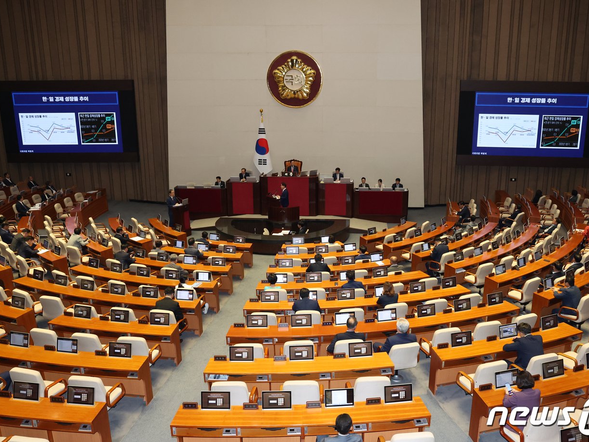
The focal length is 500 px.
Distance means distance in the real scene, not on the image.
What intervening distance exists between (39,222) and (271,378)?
12.9 m

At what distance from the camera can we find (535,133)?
18.7 meters

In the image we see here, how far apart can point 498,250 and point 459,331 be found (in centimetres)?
516

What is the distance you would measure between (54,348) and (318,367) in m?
4.00

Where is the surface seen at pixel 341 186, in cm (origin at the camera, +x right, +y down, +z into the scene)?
(167, -123, 1773)

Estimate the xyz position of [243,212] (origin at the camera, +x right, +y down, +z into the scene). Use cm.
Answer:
(-187, -31, 1833)

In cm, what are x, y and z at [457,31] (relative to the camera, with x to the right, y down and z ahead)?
(609, -707, 1873)

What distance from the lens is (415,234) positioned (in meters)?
15.4

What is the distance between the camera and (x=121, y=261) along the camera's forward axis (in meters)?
11.8

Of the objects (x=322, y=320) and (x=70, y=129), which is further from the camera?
(x=70, y=129)

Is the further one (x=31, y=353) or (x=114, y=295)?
(x=114, y=295)

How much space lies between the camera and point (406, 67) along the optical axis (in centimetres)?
1850

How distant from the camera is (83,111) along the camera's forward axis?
2003 centimetres

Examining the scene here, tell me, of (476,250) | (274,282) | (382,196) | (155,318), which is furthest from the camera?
(382,196)

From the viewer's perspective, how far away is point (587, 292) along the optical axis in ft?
33.6

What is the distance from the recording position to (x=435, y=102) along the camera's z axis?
63.5 ft

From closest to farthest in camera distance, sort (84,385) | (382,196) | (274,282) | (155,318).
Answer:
(84,385) < (155,318) < (274,282) < (382,196)

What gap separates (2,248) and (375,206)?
11.7 meters

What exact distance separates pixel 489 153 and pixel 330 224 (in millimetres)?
7255

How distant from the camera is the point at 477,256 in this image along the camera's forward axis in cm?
1186

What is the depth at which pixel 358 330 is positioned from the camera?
7996mm

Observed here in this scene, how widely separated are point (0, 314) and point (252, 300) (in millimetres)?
4506

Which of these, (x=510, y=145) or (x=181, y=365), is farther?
(x=510, y=145)
